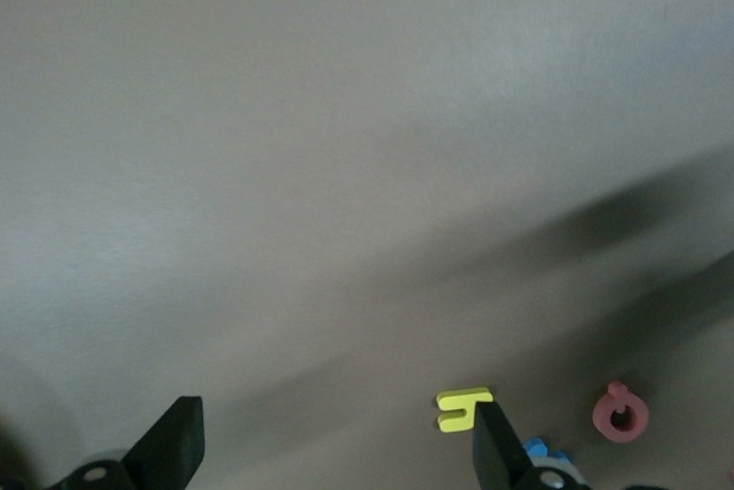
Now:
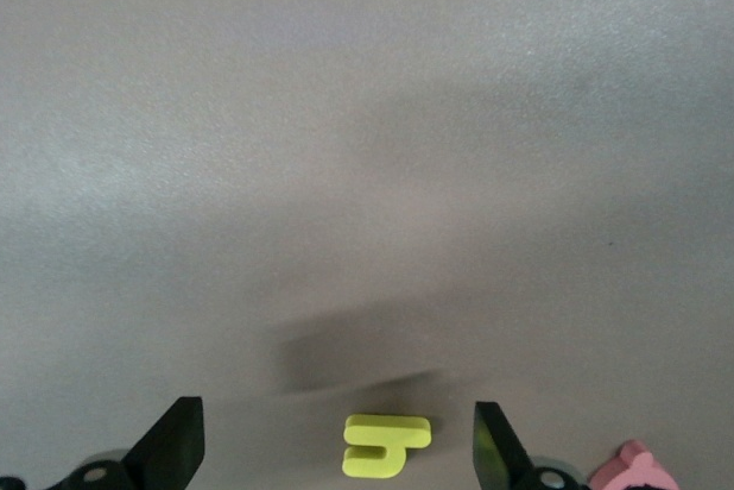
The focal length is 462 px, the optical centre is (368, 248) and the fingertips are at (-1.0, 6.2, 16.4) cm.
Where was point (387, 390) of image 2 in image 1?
[455, 373]
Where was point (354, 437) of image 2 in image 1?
[446, 405]
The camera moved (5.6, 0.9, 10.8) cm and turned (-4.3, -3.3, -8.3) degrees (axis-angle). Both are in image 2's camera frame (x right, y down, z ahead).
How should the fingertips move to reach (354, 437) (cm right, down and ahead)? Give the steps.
In image 1: (446, 405)
Lens distortion: small
Corrected for the turn = (446, 405) rotated by (4.3, 3.3, 8.3) degrees = (451, 380)
Shift in x = 451 - 354 = 97 px
Pixels from centre = 451 - 368 = 83 px
Depth = (focal length × move right - pixels from centre × move ahead) / shift = (462 × 5.6 - 83 × 10.8) / 97 = (2587.2 - 896.4) / 97 = 1690.8 / 97 = 17.4 cm
Right of the camera = (x - centre x) × depth / focal length = (354 - 368) × 17.4 / 462 = -0.5 cm
Down from the camera = (y - centre y) × depth / focal length = (437 - 248) × 17.4 / 462 = 7.1 cm
From the fingertips = (right, down, depth) - fingertips = (-0.5, 7.1, 17.4) - (-1.0, 6.2, 16.4) = (0.5, 0.9, 1.0) cm
Would closing now pinch that exact spot? maybe
